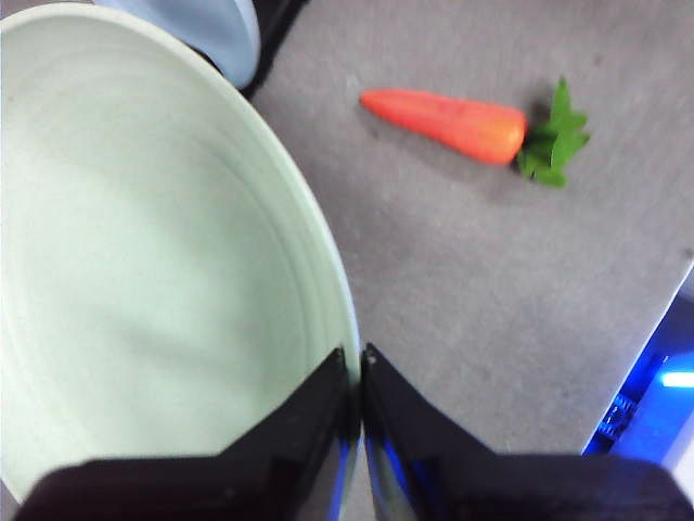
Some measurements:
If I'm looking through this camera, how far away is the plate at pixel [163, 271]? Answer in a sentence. Relative to the camera, the plate at pixel [163, 271] sits at a depth of 179 mm.
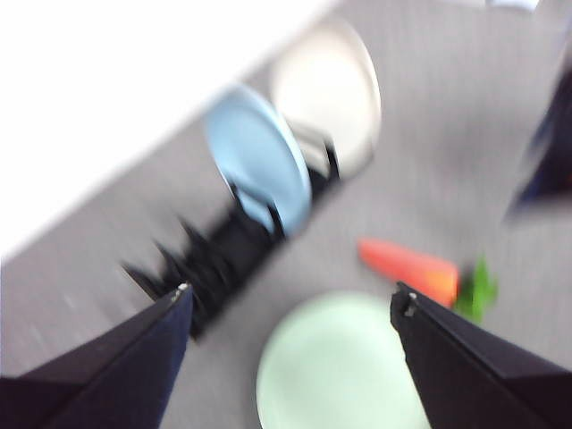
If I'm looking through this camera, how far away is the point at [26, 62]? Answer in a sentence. Relative to the camera, the point at [26, 62] sits at a depth of 617 mm.
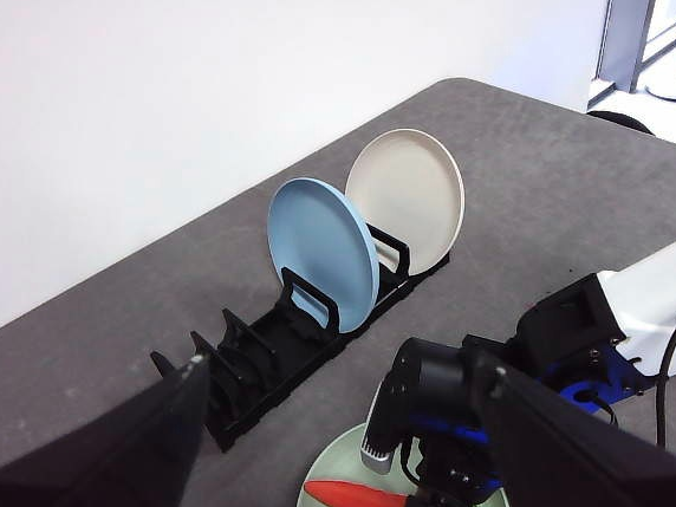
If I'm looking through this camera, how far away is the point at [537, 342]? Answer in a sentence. Relative to the camera, the point at [537, 342] sits at a depth of 382 mm.
